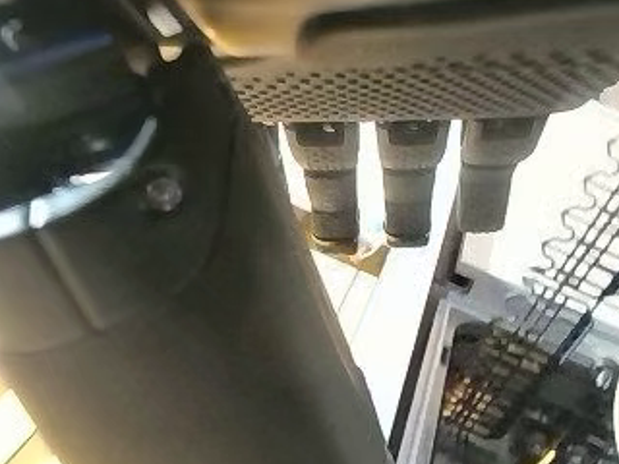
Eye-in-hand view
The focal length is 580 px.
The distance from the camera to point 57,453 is 6.5 cm.
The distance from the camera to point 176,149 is 5.4 cm.
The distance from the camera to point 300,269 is 6.5 cm.
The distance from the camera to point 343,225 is 16.1 cm.
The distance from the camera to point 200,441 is 6.0 cm.
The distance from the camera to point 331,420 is 6.7 cm.
